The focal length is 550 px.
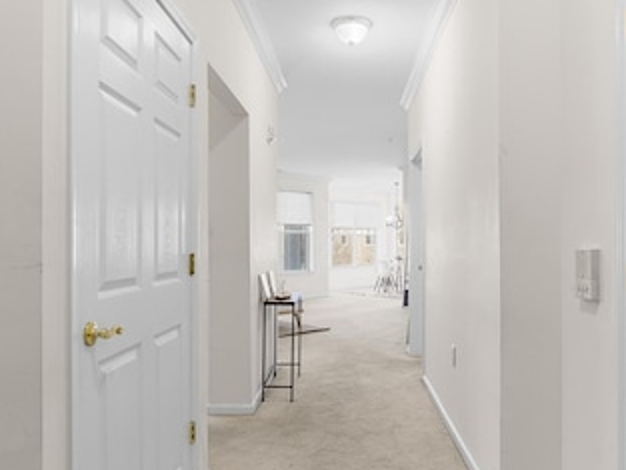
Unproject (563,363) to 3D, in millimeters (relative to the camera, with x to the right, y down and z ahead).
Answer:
(1004, 511, 2109)

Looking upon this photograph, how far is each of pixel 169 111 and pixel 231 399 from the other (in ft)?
8.14

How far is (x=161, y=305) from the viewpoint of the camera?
7.10 ft

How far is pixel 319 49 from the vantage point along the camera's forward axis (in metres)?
4.56

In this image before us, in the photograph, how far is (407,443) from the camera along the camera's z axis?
11.2ft

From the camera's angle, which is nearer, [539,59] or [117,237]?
[117,237]

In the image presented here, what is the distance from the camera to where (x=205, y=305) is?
2.85 meters

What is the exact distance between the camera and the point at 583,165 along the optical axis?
1.94 metres

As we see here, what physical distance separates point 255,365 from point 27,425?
2.93 metres

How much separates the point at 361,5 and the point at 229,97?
44.8 inches

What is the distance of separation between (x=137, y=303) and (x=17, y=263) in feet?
2.22

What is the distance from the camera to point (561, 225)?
213cm

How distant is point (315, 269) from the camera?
12.7 metres

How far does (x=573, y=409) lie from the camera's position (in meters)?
2.02

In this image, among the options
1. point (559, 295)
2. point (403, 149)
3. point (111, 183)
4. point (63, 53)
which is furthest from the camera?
point (403, 149)

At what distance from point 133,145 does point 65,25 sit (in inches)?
19.1

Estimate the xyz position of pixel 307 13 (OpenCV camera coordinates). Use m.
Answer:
(-0.03, -1.56, 3.87)

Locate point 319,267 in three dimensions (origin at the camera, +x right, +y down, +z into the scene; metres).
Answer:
(0.19, 0.74, 12.72)

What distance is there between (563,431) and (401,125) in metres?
5.63

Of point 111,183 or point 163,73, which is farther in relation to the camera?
point 163,73

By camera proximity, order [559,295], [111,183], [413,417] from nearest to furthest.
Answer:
1. [111,183]
2. [559,295]
3. [413,417]

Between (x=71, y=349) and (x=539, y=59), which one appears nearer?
(x=71, y=349)

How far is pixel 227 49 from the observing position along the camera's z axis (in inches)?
129
